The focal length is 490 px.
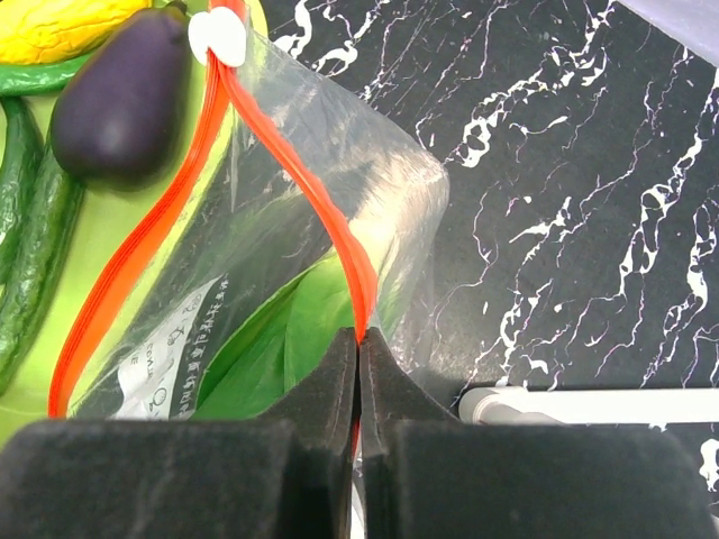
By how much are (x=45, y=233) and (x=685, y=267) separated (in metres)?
0.49

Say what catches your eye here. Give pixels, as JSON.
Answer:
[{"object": "zipper", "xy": [360, 294]}, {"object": "white-and-green leafy stalk", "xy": [274, 343]}]

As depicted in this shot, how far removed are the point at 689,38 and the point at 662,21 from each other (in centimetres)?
2.8

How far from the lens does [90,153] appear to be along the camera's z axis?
1.033 ft

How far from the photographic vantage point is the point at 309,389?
0.10 metres

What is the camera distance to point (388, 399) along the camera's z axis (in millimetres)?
89

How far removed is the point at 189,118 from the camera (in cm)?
37.6

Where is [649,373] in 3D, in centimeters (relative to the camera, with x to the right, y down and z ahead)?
(23.4, 8.4, 38.6)

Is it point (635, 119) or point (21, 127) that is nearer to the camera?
point (21, 127)

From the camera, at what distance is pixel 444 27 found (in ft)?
1.33

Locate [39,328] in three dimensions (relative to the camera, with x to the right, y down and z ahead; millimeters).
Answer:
(-233, 43, 353)

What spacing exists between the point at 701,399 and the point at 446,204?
0.805 feet

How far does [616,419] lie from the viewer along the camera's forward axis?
359 millimetres

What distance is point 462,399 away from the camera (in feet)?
1.19

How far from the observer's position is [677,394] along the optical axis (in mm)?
365

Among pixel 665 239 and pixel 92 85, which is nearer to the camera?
pixel 92 85

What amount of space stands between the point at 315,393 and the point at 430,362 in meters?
0.29

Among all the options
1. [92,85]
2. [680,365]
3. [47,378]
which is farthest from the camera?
[680,365]
